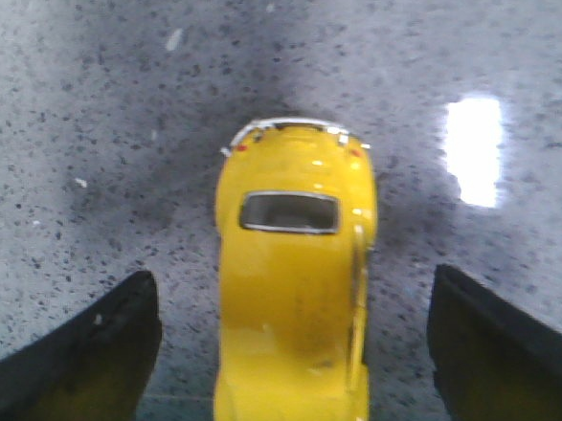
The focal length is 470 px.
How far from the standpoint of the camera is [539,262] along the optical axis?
0.143 metres

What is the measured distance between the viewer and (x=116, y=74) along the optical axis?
0.491 feet

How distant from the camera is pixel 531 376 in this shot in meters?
0.072

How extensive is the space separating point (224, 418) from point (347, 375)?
0.037 meters

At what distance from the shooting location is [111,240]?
162mm

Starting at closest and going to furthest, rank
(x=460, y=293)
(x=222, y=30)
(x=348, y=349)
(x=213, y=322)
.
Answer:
(x=460, y=293)
(x=348, y=349)
(x=222, y=30)
(x=213, y=322)

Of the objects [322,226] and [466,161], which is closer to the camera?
[322,226]

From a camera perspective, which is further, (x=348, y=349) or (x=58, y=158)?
(x=58, y=158)

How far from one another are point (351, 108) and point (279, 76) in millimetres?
24

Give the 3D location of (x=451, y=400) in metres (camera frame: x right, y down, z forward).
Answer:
(0.037, 0.041, 0.104)

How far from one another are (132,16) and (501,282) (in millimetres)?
140

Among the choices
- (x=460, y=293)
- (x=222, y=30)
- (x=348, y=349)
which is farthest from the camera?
(x=222, y=30)

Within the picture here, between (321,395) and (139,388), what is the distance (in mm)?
46

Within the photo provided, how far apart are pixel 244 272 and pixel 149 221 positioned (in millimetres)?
53

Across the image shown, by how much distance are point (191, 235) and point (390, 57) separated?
8.4cm

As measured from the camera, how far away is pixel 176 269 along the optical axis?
0.529 feet

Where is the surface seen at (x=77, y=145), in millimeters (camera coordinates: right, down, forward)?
(-67, -21, 157)

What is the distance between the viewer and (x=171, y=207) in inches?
6.17

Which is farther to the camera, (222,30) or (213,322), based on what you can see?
(213,322)

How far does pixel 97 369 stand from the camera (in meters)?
0.086

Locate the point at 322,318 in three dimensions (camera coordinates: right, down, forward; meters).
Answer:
(0.010, 0.027, 0.119)

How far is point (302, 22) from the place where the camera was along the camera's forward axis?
0.453 ft

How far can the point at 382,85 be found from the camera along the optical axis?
0.455ft
